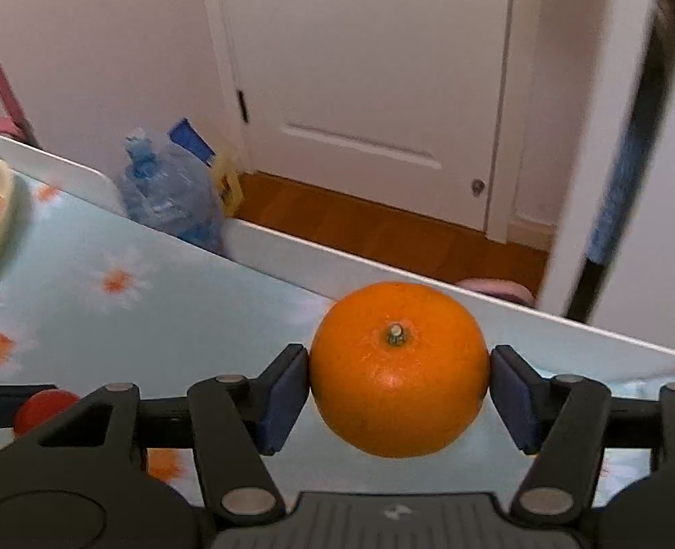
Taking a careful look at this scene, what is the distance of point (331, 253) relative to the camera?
0.263 m

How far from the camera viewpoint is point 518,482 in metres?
0.206

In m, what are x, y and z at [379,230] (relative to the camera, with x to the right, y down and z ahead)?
(0.120, -0.125, 1.437)

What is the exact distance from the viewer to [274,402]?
0.106 metres

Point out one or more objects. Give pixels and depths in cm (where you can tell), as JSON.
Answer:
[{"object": "tomato", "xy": [43, 406]}, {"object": "white door", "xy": [375, 21], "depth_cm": 107.0}, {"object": "water bottle", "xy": [165, 198]}]

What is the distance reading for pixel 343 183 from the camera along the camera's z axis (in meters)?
1.506

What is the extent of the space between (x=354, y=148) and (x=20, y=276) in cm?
115.7

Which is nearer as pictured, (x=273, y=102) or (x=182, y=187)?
(x=182, y=187)

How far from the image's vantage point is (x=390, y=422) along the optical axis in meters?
0.119

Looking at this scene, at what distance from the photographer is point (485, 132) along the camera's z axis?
1.146 m

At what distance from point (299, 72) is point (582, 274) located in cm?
116.3

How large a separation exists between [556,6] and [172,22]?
37.65 inches

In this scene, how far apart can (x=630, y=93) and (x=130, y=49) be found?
1220 millimetres

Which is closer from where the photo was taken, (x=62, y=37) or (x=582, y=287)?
(x=582, y=287)

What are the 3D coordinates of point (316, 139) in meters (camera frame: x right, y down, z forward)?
(-0.065, -0.387, 1.432)

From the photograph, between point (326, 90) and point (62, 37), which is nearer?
point (62, 37)

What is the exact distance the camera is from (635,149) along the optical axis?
0.216 m

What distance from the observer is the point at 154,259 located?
1.050 feet
